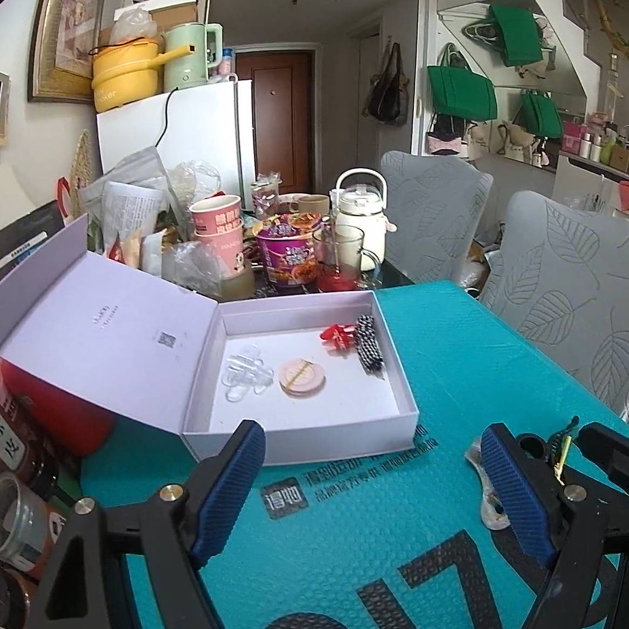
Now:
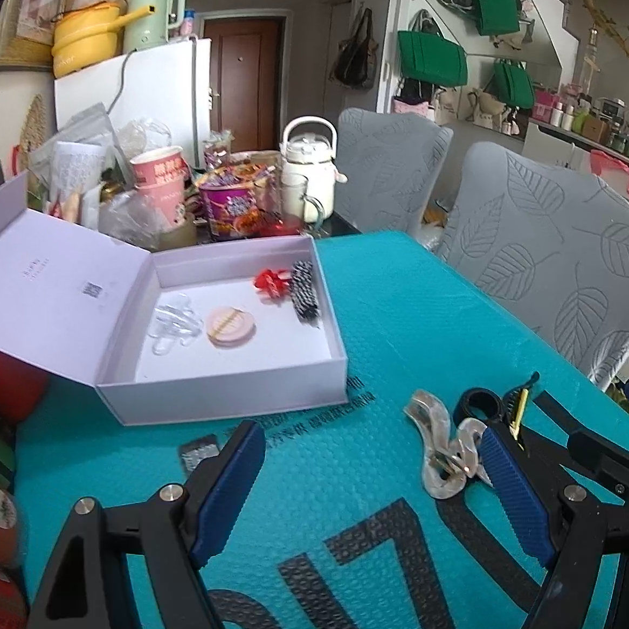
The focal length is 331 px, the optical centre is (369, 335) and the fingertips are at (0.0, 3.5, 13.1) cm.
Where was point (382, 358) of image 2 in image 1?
[442, 407]
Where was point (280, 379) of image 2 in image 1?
[356, 430]
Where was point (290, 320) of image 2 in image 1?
[356, 372]
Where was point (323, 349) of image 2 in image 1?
[389, 400]
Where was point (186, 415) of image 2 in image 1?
[266, 459]
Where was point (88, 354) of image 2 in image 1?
[170, 404]
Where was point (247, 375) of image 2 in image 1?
[327, 427]
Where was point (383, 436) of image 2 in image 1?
[446, 478]
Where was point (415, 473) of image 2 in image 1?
[474, 509]
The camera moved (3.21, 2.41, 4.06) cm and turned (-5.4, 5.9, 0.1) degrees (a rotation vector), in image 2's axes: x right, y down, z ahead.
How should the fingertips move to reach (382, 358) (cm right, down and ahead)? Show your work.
In image 1: (442, 407)
Lens distortion: too large to triangulate
Depth by eye ≈ 34.4 cm
Right of the camera = (x − centre x) × depth ÷ focal length = (382 − 369) × 34.4 ÷ 331 = 1.4 cm
Down from the camera = (y − centre y) × depth ÷ focal length = (358 − 335) × 34.4 ÷ 331 = 2.4 cm
From the fingertips = (right, down, depth) − fingertips = (1.4, 2.4, 34.4) − (0.0, 3.5, 13.1) = (1.4, -1.1, 21.3) cm
Between the fingers? no
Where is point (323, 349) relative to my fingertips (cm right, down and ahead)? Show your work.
In image 1: (389, 400)
Lens distortion: small
Corrected for the turn = (389, 400) rotated by (5.4, -5.9, -0.1) degrees = (355, 368)
Parallax in x = 355 − 323 = 32 px
Pixels from centre = 355 − 369 = -14 px
Depth = (focal length × move right − pixels from centre × move ahead) ÷ parallax = (331 × 3.21 − (-14) × 4.06) ÷ 32 = (1062.51 − (-56.84)) ÷ 32 = 1119.35 ÷ 32 = 35.0 cm
Right of the camera = (x − centre x) × depth ÷ focal length = (323 − 369) × 35.0 ÷ 331 = -4.9 cm
Down from the camera = (y − centre y) × depth ÷ focal length = (349 − 335) × 35.0 ÷ 331 = 1.5 cm
From the fingertips = (right, down, depth) − fingertips = (-4.9, 1.5, 35.0) − (0.0, 3.5, 13.1) = (-4.9, -2.0, 21.9) cm
Between the fingers? no
